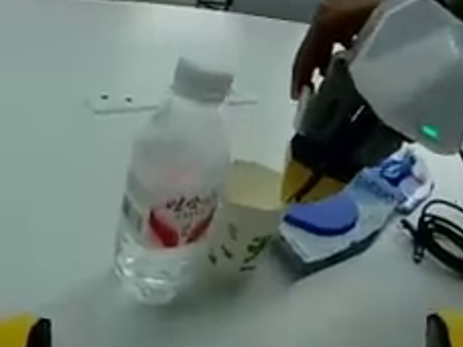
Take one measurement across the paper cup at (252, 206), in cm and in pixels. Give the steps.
Physical span ≈ 9.0 cm
Edge pixels: (230, 275), (265, 167)
Apparent span = √((265 − 230)² + (275 − 167)²) = 114 px
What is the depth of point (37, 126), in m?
0.447
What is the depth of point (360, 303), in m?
0.351
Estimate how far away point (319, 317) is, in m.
0.324
